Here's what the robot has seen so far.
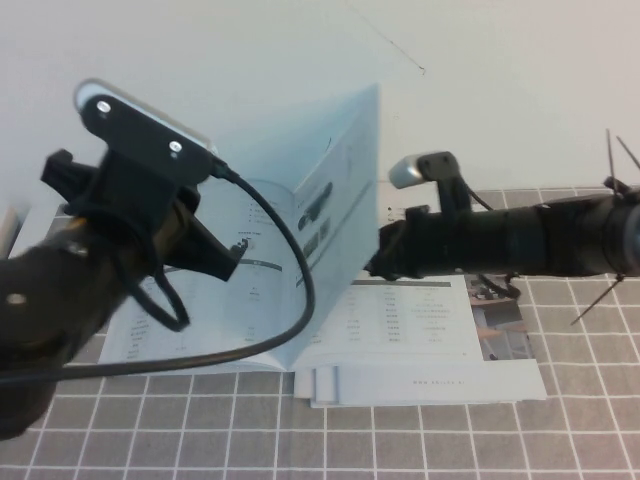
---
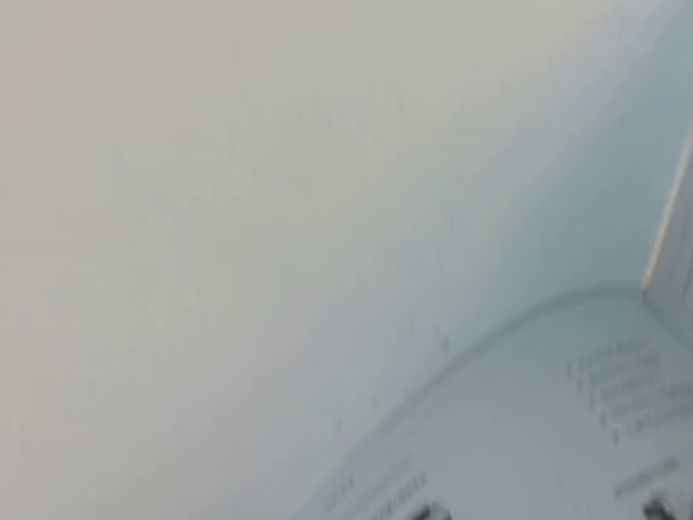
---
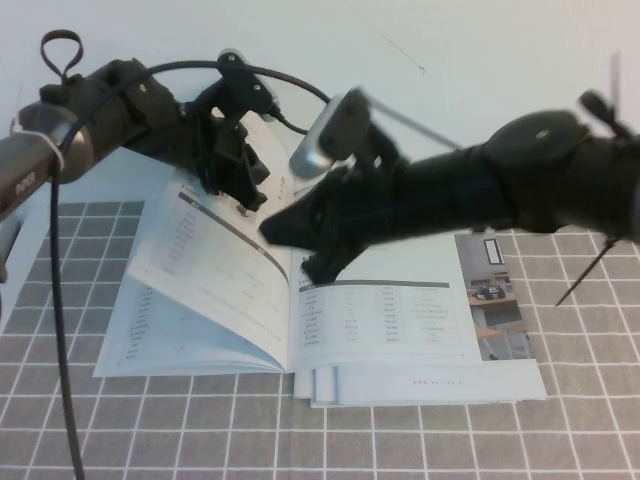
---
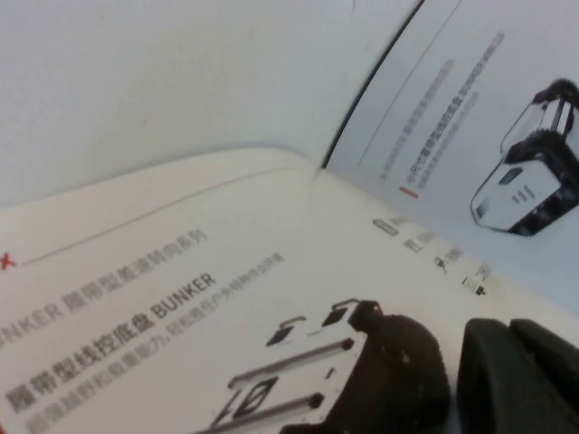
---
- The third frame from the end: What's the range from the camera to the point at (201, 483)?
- 42.6 cm
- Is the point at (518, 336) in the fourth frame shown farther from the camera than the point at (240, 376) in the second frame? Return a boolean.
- false
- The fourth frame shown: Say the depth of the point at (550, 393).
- 8.2 cm
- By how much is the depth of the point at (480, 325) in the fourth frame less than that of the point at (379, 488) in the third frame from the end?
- 37.7 cm
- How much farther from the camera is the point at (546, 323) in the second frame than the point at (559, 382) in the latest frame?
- 35.7 cm
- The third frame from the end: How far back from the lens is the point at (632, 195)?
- 40.7 cm
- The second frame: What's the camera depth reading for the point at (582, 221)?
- 40.6 cm
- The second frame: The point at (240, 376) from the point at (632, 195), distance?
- 17.9 cm
